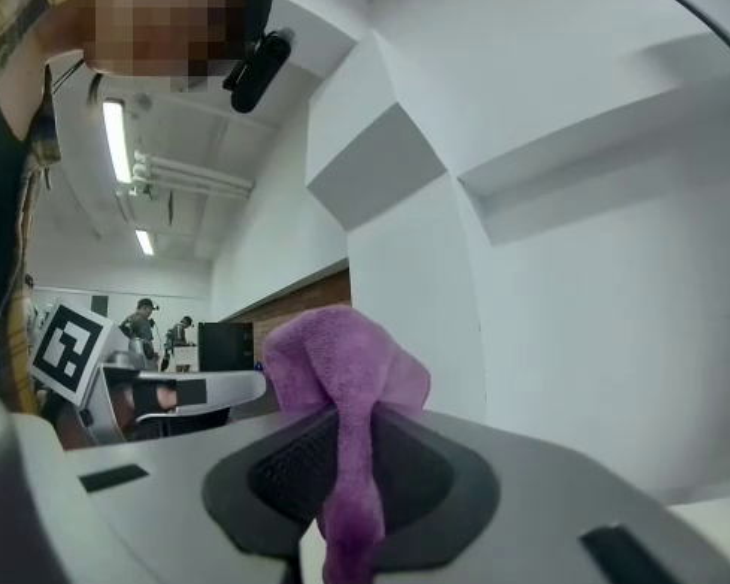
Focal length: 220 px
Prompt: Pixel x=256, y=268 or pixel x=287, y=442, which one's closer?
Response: pixel x=287, y=442

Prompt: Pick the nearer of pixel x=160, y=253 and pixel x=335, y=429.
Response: pixel x=335, y=429

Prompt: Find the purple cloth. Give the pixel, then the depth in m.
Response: x=336, y=354, 0.105 meters

